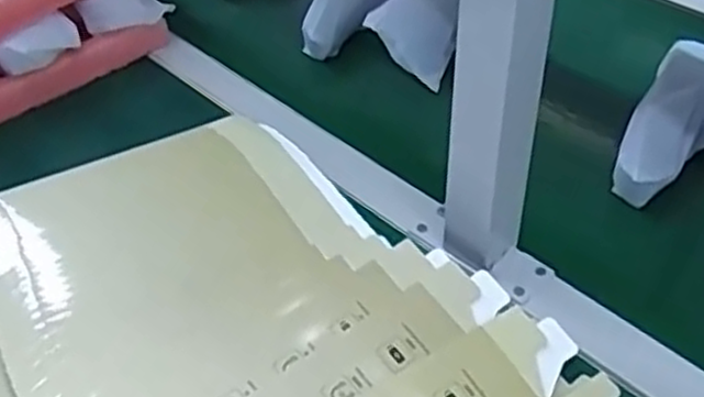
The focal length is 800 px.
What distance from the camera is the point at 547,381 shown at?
47.5cm

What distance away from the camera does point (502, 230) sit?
536 mm

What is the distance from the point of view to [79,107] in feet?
2.373

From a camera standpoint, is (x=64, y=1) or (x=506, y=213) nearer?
(x=506, y=213)

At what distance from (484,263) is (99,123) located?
396 mm

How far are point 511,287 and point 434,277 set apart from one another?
0.200ft

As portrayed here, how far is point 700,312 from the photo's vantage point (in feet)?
2.060

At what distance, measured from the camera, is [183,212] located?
53.8 centimetres

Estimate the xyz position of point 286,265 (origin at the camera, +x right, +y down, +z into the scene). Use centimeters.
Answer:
(-4.2, 4.2, 50.8)

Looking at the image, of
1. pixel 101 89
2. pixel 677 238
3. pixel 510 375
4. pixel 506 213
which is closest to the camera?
pixel 510 375

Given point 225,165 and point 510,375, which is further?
point 225,165

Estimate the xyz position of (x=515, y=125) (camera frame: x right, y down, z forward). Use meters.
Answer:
(0.097, -0.043, 0.477)

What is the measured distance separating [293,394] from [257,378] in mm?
22

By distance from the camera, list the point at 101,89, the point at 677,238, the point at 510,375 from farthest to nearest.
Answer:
the point at 101,89 → the point at 677,238 → the point at 510,375

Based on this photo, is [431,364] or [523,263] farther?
[523,263]

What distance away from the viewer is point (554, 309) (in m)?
0.532

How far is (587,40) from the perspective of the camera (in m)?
0.737

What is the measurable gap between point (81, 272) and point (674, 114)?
438mm

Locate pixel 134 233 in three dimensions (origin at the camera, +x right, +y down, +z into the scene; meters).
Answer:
(-0.142, 0.023, 0.519)

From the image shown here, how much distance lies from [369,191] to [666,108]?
23.4cm

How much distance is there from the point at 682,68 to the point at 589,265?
178mm

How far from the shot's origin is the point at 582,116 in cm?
66.8

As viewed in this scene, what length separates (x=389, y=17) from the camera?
0.706 metres
